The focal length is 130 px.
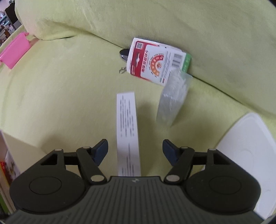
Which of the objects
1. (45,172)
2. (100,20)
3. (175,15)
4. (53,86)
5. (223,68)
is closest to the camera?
(45,172)

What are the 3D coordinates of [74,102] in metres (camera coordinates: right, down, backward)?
(-0.140, -0.018, -0.273)

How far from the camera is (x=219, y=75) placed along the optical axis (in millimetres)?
197

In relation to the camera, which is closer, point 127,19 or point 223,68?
point 223,68

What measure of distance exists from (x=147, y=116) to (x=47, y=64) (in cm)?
43.2

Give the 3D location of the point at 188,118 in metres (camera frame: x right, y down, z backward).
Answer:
(0.099, 0.015, -0.221)

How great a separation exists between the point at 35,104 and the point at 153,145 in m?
0.356

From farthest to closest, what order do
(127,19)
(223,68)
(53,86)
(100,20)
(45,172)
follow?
(53,86)
(100,20)
(127,19)
(223,68)
(45,172)

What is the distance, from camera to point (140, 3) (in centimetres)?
16.7

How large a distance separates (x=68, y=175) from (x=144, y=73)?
245mm

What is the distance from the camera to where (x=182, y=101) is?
0.491 ft

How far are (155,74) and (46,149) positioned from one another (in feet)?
0.946

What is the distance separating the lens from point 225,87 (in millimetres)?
211

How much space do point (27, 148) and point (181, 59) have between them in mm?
403

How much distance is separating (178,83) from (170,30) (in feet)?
0.350

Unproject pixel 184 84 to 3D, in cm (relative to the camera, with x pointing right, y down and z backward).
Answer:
(6.4, -3.4, -15.8)

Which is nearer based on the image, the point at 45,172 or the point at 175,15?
the point at 45,172

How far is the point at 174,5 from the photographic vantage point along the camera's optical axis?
0.453 feet

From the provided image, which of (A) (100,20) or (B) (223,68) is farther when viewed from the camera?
(A) (100,20)

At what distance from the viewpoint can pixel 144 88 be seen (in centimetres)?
26.3

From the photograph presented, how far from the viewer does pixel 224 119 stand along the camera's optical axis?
0.687 ft

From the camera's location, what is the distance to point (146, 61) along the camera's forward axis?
25.0cm

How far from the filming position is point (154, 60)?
0.790ft
